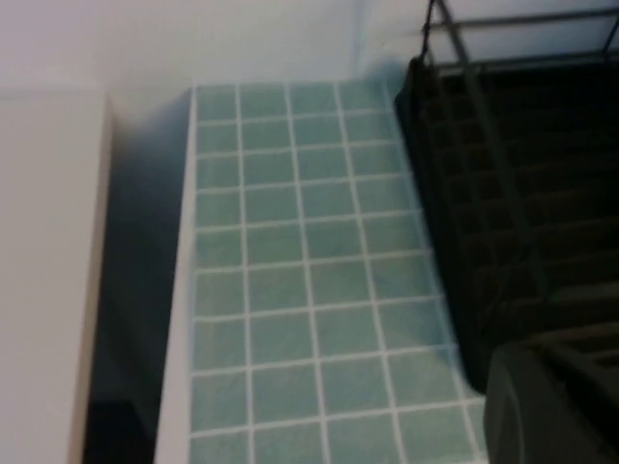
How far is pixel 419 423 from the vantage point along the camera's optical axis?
41.6 centimetres

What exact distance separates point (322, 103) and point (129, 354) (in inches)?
24.41

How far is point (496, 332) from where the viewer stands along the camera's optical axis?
1.404ft

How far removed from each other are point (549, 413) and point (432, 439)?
13.60 inches

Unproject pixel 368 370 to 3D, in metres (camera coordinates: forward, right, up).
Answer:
(0.440, 0.042, -0.100)

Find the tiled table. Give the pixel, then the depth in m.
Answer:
(291,243), 0.514 m

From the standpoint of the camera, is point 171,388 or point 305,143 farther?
point 305,143

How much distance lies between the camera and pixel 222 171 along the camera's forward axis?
22.34 inches

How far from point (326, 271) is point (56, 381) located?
0.730ft

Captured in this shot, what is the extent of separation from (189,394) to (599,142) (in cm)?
45.5

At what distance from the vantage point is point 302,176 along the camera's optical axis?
0.56 metres

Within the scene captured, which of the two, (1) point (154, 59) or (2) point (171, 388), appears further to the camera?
(1) point (154, 59)

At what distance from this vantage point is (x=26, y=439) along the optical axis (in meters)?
0.41

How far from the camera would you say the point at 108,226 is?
2.601 ft

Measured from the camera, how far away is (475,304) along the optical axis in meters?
0.44

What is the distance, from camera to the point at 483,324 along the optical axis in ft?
1.40

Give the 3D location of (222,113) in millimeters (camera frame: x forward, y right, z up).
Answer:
(619, -94, 131)

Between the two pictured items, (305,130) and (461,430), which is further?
(305,130)
